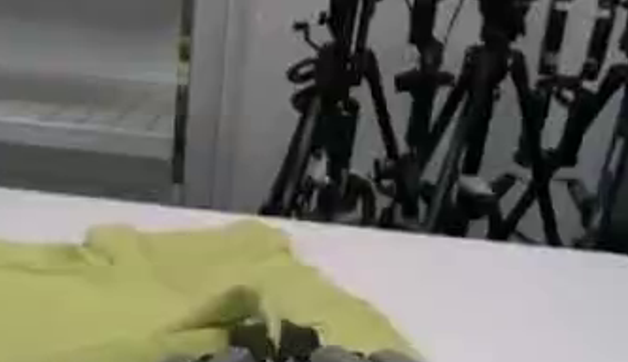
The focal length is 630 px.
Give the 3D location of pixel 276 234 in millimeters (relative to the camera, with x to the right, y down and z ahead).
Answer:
(-31, 43, 500)

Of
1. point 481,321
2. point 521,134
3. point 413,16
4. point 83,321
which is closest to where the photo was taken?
point 83,321

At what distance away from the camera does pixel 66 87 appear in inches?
47.28

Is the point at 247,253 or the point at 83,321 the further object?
the point at 247,253

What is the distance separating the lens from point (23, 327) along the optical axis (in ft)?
1.12

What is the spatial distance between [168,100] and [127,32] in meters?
0.22

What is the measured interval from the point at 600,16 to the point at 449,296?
3.440 feet

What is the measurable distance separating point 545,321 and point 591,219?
76.7 cm

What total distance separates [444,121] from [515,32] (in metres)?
0.20

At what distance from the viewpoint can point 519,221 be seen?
1.35 metres

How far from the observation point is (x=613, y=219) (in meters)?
1.16

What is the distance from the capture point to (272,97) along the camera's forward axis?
1500 millimetres

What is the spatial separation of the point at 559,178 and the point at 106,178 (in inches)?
37.99

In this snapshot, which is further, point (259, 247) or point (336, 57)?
point (336, 57)

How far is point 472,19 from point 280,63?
435 millimetres

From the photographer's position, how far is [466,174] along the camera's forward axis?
1218mm

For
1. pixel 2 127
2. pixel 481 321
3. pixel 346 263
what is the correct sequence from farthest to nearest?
pixel 2 127, pixel 346 263, pixel 481 321

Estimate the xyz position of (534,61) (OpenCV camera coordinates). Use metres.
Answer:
(0.470, -0.255, 1.397)

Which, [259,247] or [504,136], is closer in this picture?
[259,247]

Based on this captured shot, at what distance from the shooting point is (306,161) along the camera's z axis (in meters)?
1.10

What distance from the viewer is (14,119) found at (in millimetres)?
961

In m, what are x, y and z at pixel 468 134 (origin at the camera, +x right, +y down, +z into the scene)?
(0.275, -0.082, 1.159)

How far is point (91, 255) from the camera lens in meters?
0.43
